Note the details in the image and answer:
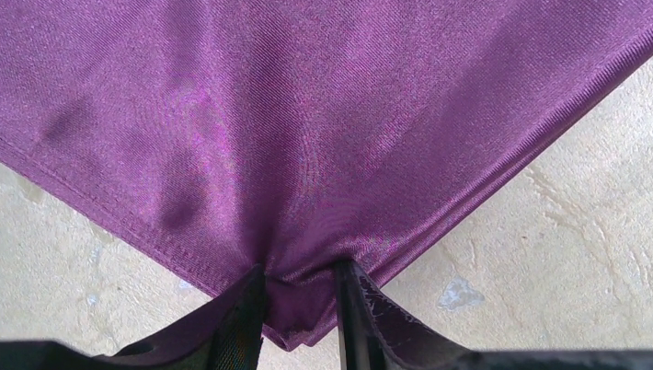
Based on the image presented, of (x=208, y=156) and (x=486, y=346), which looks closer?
(x=208, y=156)

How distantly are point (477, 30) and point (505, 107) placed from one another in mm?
24

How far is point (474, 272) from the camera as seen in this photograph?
0.153 metres

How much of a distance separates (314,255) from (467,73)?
7.7 cm

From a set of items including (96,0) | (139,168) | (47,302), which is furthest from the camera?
(47,302)

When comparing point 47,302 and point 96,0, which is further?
point 47,302

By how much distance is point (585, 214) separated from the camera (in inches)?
5.60

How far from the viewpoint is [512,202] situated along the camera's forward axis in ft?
0.458

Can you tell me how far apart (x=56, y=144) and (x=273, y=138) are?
71 mm

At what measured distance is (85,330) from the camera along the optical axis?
0.534 feet

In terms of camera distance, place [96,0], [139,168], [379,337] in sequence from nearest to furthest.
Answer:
[379,337] → [96,0] → [139,168]

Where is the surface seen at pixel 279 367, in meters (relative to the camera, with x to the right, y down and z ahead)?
(-0.021, 0.082, 0.174)

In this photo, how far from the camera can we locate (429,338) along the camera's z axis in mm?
80

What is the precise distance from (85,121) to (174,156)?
0.029 metres

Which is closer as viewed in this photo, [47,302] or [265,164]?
[265,164]

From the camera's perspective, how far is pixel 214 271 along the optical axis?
0.146m

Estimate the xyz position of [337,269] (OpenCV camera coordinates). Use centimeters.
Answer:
(0.4, 3.0, 13.8)

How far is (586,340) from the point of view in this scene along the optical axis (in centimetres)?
16.9

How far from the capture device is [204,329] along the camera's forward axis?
3.32 inches

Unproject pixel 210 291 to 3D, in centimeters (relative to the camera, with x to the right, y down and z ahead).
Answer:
(-4.5, 4.1, 15.2)

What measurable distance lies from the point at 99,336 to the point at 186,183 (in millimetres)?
88

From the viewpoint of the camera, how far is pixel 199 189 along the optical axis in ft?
0.436

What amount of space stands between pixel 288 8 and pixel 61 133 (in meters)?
0.082
